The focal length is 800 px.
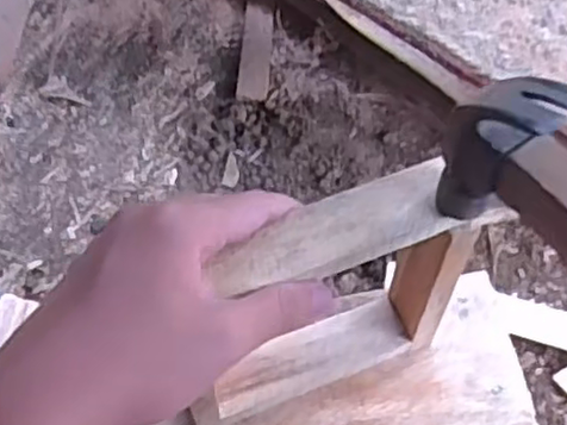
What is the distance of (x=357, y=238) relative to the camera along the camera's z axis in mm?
353

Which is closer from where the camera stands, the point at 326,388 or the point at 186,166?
the point at 326,388

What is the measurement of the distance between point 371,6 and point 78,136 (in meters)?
0.275

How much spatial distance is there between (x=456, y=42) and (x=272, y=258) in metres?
0.317

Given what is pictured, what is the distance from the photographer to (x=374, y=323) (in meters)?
0.474

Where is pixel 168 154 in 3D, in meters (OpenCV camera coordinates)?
(-0.097, -0.049, 0.680)

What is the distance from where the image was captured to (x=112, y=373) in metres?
0.288

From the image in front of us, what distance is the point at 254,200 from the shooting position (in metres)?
0.345

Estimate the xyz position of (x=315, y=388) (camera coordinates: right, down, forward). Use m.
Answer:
(0.018, 0.102, 0.460)

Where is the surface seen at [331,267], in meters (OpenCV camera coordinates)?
(0.021, 0.024, 0.349)

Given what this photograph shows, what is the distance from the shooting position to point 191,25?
742mm

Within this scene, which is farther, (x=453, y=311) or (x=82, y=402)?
(x=453, y=311)

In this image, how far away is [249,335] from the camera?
314mm

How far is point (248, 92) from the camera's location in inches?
27.40

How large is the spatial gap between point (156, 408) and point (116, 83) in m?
0.478

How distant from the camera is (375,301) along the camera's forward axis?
0.480 m

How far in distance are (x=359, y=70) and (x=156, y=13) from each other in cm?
20.1

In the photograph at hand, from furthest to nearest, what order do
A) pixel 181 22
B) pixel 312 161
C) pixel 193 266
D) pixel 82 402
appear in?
pixel 181 22
pixel 312 161
pixel 193 266
pixel 82 402

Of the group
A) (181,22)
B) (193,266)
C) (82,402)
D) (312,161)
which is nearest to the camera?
(82,402)

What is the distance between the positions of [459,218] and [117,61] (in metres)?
0.466

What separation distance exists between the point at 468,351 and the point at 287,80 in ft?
1.035

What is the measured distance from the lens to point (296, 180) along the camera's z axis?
0.669 metres

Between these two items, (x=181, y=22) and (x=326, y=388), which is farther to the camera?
(x=181, y=22)
